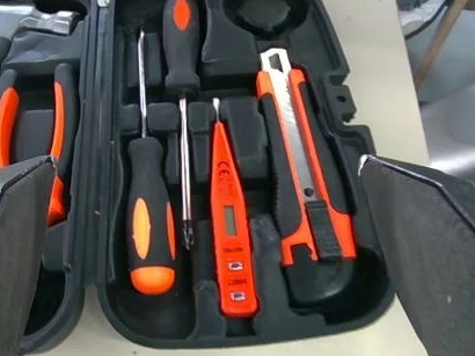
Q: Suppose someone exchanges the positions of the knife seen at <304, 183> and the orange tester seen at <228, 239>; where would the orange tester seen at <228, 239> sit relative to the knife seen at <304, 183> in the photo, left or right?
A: right
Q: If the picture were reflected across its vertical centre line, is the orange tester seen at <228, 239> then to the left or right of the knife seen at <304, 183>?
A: right
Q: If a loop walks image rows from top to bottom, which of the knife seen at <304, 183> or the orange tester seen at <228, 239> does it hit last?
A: the orange tester
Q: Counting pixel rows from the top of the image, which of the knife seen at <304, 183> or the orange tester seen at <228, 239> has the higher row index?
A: the orange tester
